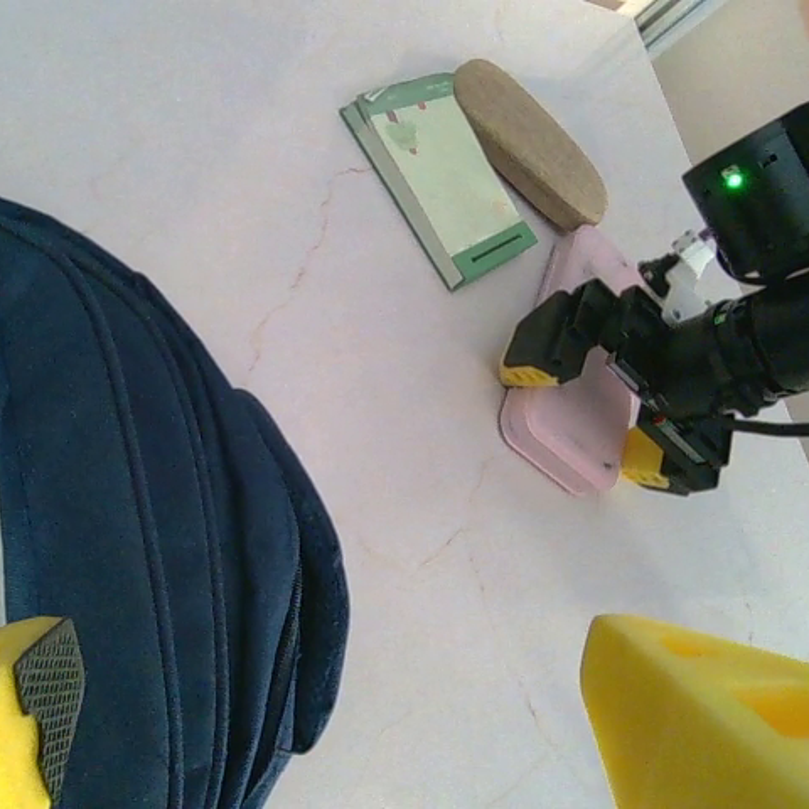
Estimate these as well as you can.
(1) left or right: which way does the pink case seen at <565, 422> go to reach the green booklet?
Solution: left
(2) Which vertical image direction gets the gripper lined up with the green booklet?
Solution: up
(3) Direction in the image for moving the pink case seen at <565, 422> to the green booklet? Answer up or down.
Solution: up
